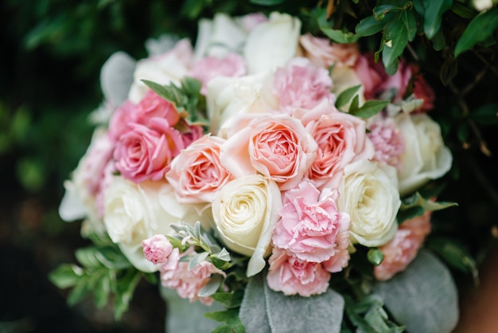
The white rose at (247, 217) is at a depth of 559 mm.
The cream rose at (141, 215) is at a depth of 596 mm.
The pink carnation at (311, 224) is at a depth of 548 mm.
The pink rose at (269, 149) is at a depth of 561 mm.
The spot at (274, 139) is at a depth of 564 mm.
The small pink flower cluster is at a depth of 576 mm.
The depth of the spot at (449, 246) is 654 mm.
